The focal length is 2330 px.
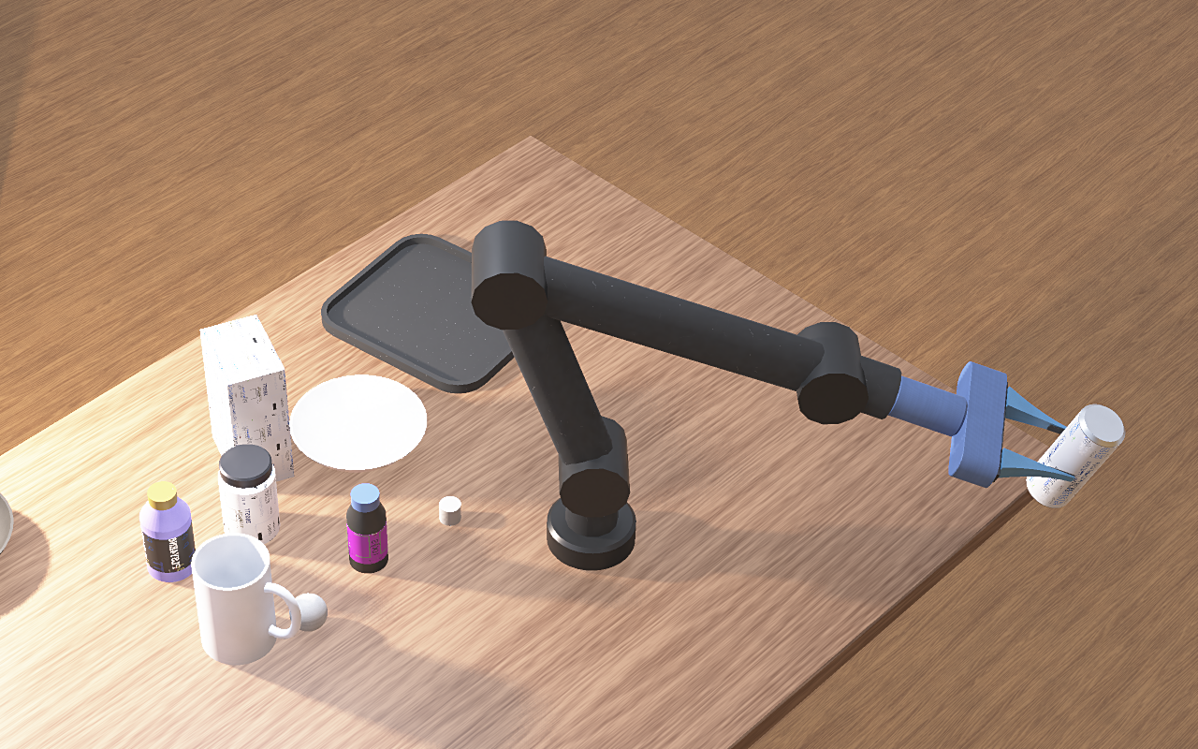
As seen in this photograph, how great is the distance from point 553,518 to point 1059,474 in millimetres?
540

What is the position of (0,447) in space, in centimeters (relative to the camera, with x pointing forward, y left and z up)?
(360.0, 92.5, -11.2)

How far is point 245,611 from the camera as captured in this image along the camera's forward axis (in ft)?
7.694

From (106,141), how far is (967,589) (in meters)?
1.767

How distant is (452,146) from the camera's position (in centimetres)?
419.4

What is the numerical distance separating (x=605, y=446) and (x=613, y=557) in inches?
5.63

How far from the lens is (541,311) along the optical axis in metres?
2.258

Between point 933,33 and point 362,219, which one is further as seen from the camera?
point 933,33

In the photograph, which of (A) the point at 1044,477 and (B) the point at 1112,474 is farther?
(B) the point at 1112,474

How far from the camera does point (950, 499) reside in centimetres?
259.9

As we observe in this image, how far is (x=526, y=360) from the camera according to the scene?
2.322m

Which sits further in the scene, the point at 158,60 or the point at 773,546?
the point at 158,60

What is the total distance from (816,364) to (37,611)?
85.4cm

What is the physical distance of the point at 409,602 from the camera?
8.087 feet

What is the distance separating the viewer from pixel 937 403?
243.4 centimetres

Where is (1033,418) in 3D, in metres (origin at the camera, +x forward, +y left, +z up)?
(2.485, -0.464, -0.047)

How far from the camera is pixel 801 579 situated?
8.218 feet
